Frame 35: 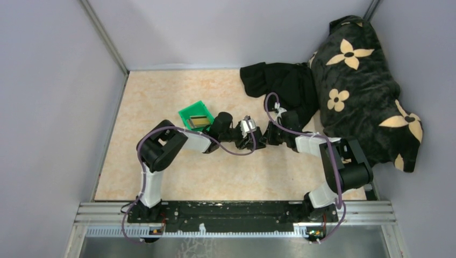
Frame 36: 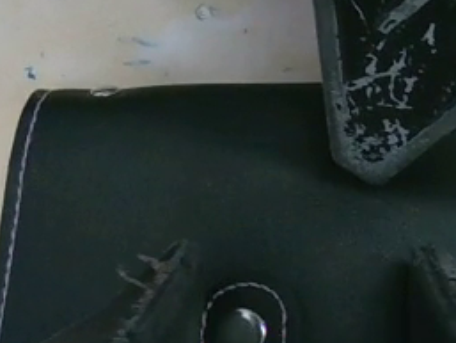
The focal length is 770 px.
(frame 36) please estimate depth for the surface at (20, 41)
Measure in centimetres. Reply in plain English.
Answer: The surface at (20, 41) sits 19.5 centimeters from the camera.
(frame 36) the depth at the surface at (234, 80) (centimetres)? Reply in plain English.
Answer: In camera coordinates, the surface at (234, 80) has a depth of 18.4 centimeters.
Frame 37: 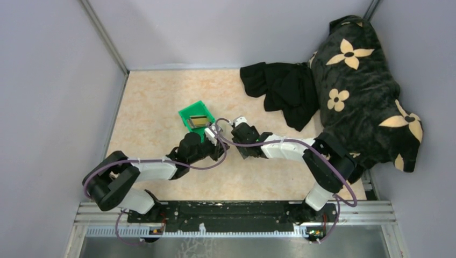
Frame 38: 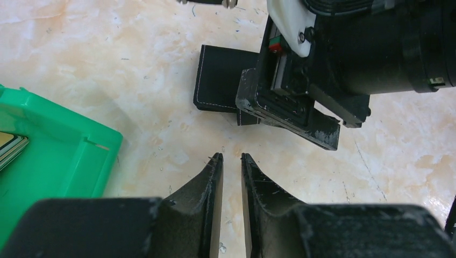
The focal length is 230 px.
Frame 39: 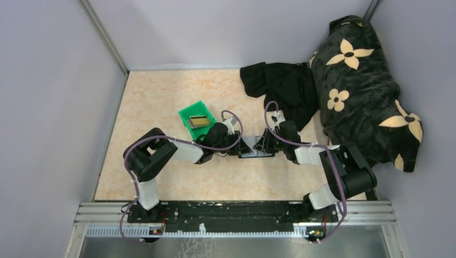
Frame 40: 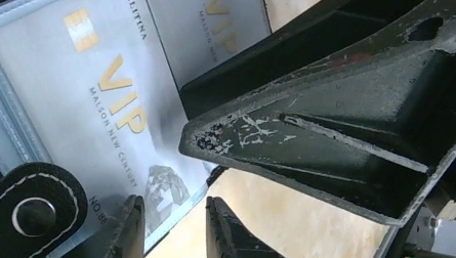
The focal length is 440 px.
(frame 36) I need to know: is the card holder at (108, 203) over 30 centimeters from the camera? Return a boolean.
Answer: false
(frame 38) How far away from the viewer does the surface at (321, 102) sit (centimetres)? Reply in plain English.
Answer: The range from the camera to the surface at (321, 102) is 13.3 centimeters.
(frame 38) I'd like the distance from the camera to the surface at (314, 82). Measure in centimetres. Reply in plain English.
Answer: The surface at (314, 82) lies at roughly 11.5 centimeters from the camera.
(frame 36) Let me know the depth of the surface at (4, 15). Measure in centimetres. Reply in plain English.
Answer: Looking through the camera, the surface at (4, 15) is about 19.9 centimeters away.
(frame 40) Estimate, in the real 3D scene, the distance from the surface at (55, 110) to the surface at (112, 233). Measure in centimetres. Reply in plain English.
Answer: The Euclidean distance from the surface at (55, 110) to the surface at (112, 233) measures 4.1 centimeters.
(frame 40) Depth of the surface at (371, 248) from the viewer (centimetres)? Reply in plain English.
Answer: The estimated depth of the surface at (371, 248) from the camera is 37.5 centimeters.
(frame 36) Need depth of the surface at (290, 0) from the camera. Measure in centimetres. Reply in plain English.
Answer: The surface at (290, 0) lies at roughly 18.8 centimeters from the camera.
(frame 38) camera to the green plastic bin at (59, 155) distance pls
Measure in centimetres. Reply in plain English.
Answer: Seen from the camera, the green plastic bin at (59, 155) lies at a depth of 19.6 centimeters.
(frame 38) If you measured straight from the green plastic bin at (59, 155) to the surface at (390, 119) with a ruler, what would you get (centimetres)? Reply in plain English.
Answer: Going straight from the green plastic bin at (59, 155) to the surface at (390, 119) covers 34.6 centimeters.
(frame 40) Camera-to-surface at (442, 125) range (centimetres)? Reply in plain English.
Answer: The depth at the surface at (442, 125) is 14.3 centimeters.
